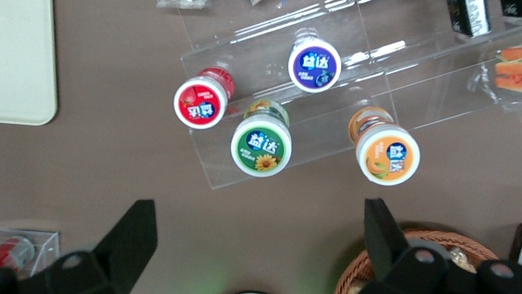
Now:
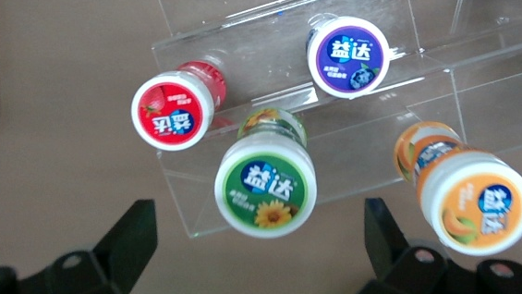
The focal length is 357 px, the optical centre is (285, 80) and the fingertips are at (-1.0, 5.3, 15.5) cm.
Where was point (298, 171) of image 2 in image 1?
[280, 137]
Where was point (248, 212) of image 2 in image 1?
[251, 161]
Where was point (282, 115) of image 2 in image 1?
[272, 104]
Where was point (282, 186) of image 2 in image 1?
[270, 145]
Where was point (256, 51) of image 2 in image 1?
[255, 59]
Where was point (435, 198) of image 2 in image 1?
[361, 151]
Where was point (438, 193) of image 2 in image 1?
[363, 149]
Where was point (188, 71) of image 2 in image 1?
[207, 75]
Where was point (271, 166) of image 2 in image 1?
[264, 133]
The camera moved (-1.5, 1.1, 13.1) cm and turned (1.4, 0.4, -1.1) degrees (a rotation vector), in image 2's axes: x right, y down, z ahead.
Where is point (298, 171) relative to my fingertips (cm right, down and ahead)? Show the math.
Match in image 1: (280, 137)
Lens distortion: small
With the camera's turn undone = (280, 137) rotated by (-1.4, -0.4, 1.1) degrees = (276, 146)
Shift in y = 146 - 171 = -25 px
Pixels from centre = 146 - 80 = 66 px
Depth = (focal length * move down - pixels from centre * move ahead) / shift = (357 * 1.1 - 66 * 13.1) / (-25) = (392.7 - 864.6) / (-25) = -471.9 / (-25) = 18.9 cm
Right of the camera = (x - centre x) * depth / focal length = (298 - 285) * 18.9 / 357 = 0.7 cm
Down from the camera = (y - centre y) * depth / focal length = (171 - 80) * 18.9 / 357 = 4.8 cm
Offset = (right, down, depth) - fingertips = (0.7, 4.8, 18.9) - (-1.0, 5.3, 15.5) = (1.7, -0.5, 3.4) cm
Would the fingertips close on that exact spot? no
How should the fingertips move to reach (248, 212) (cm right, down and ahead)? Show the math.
Match in image 1: (251, 161)
Lens distortion: small
With the camera's turn undone = (251, 161) rotated by (-1.4, -0.4, 1.1) degrees = (247, 170)
Shift in y = 170 - 212 = -42 px
Pixels from centre = 170 - 80 = 90 px
Depth = (focal length * move down - pixels from centre * move ahead) / shift = (357 * 1.1 - 90 * 13.1) / (-42) = (392.7 - 1179) / (-42) = -786.3 / (-42) = 18.7 cm
Right of the camera = (x - centre x) * depth / focal length = (248 - 285) * 18.7 / 357 = -1.9 cm
Down from the camera = (y - centre y) * depth / focal length = (212 - 80) * 18.7 / 357 = 6.9 cm
Offset = (right, down, depth) - fingertips = (-1.9, 6.9, 18.7) - (-1.0, 5.3, 15.5) = (-0.9, 1.6, 3.2) cm
Would the fingertips close on that exact spot? no
